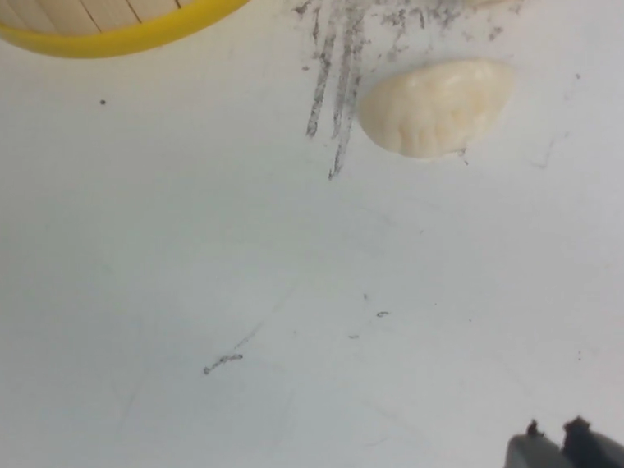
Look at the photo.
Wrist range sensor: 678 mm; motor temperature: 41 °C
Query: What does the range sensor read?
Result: 678 mm
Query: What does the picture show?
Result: A pale, pleated dumpling lies on a scuffed white surface, with part of a yellow-rimmed slatted object at the top left and a dark gripper tip at the bottom right.
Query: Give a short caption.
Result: Dumpling on a scuffed white surface
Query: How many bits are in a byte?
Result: Eight bits
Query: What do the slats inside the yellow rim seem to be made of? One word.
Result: Wood
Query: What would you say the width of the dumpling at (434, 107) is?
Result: That'd be about 3.3 cm.
